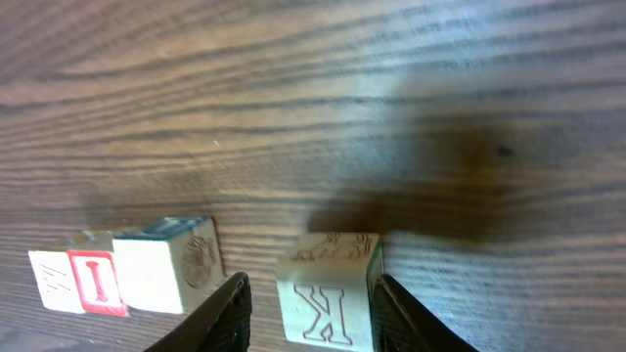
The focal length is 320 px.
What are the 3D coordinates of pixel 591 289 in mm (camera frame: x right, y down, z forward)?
(88, 36, 98)

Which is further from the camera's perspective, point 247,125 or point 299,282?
point 247,125

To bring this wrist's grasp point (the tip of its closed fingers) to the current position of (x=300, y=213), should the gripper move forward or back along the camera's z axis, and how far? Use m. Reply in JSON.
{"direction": "forward", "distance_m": 0.034}

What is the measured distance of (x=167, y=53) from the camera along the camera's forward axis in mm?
136

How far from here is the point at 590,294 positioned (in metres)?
0.099

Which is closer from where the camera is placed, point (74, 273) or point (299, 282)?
point (299, 282)

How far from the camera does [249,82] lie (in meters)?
0.125

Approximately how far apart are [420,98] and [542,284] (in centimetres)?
7.3

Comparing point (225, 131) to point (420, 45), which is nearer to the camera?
point (420, 45)

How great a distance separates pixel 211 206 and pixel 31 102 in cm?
12.6

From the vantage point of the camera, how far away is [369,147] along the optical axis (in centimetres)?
11.4

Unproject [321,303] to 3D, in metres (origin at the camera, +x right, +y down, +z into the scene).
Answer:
(0.003, 0.037, 0.092)

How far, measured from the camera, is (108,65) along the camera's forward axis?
0.149m

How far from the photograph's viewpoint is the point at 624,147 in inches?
3.50

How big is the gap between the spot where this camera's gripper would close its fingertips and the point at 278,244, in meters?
0.043

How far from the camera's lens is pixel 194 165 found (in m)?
0.143

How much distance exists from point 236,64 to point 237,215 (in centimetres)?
6.4

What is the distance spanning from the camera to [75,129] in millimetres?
166

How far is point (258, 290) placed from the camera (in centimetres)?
14.4

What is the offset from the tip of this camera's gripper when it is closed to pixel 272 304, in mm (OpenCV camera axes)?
(-17, 24, 48)

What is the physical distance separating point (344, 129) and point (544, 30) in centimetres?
6.5

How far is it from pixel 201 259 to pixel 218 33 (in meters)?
0.093

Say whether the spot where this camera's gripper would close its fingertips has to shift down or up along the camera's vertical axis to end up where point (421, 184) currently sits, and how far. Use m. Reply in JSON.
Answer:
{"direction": "up", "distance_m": 0.031}

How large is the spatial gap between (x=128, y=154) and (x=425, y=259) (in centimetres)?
14.4

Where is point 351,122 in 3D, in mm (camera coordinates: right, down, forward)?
(15, -19, 114)
